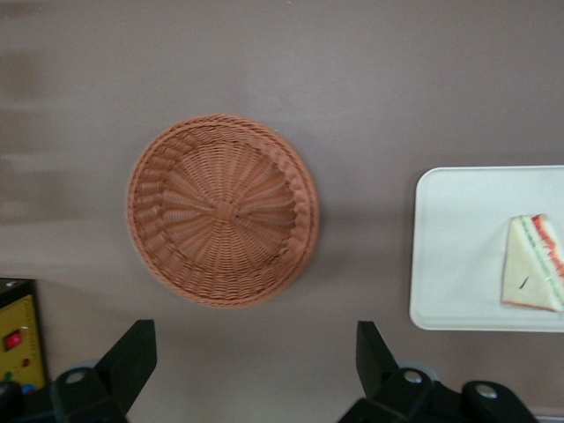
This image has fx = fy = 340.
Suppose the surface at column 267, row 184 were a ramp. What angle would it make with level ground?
around 2°
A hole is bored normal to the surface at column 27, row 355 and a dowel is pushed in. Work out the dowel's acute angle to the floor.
around 0°
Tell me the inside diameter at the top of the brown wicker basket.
around 27.5 cm
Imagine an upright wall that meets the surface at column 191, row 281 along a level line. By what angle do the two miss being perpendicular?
around 55°
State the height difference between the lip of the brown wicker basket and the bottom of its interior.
around 4.6 cm
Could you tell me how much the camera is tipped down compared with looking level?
around 78°
